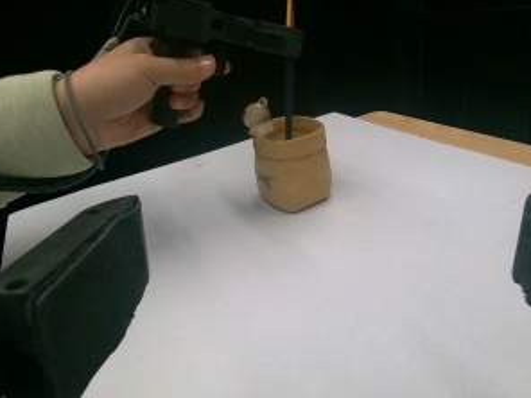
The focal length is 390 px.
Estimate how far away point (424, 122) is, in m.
0.644
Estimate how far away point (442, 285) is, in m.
0.272
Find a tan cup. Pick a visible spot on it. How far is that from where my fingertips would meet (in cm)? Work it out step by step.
Where the fingertips would meet: at (324, 205), depth ≈ 11.2 cm
Tan cup: at (293, 167), depth ≈ 36.8 cm
Ahead = object depth − fingertip depth = 36.8 − 11.2 = 25.6 cm
Right of the fingertips ≈ -0.9 cm
Down from the fingertips ≈ -2.1 cm
Total distance = √(ahead² + right² + down²) = √(25.6² + (-0.9)² + (-2.1)²) = 25.7 cm
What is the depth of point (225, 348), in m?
0.246
